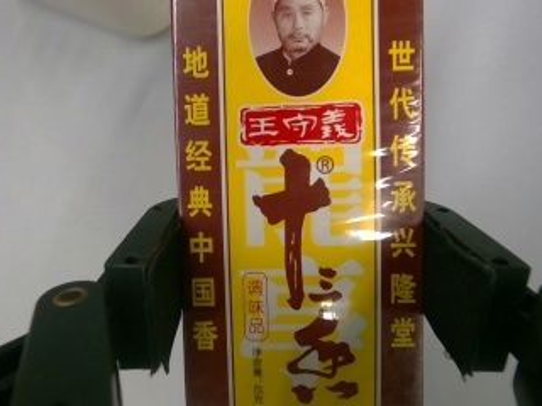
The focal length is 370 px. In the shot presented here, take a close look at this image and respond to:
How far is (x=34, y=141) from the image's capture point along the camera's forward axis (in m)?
0.194

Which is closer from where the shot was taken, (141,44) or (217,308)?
(217,308)

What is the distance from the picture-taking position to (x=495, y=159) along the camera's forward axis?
146mm

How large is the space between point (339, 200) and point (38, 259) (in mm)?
172

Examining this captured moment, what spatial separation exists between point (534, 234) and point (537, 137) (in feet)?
0.122

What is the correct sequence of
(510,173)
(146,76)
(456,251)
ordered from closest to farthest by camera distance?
(456,251) < (510,173) < (146,76)

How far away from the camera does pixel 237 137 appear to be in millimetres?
77

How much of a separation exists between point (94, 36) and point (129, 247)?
176 mm

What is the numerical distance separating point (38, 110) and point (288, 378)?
0.647 ft

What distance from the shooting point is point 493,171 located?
0.145m

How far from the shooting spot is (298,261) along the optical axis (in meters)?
0.079

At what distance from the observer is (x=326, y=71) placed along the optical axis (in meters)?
0.077

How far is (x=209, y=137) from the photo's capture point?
77mm

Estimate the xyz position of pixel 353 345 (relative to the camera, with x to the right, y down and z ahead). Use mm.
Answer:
(18, 31, 80)

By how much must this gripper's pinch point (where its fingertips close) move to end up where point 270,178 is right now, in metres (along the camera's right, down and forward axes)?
(-0.006, -0.013, -0.036)

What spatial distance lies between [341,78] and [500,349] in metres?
0.058

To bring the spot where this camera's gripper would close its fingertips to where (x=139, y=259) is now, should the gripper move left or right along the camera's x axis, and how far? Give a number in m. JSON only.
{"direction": "left", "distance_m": 0.028}

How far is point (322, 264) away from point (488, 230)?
0.096m

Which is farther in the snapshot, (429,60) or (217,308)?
(429,60)

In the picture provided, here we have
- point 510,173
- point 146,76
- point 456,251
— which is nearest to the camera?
point 456,251

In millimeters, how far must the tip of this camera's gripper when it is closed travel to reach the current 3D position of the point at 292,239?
35

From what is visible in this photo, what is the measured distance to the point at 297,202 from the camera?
0.078 meters

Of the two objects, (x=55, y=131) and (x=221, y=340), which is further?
(x=55, y=131)

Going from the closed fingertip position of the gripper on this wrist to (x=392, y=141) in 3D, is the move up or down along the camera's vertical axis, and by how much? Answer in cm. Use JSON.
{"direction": "up", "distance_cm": 2.0}

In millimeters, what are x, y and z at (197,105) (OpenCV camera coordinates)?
(-16, -21, 77)

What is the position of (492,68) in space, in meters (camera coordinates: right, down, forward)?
(0.089, -0.054, 0.151)

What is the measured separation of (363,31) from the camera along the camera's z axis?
0.076 meters
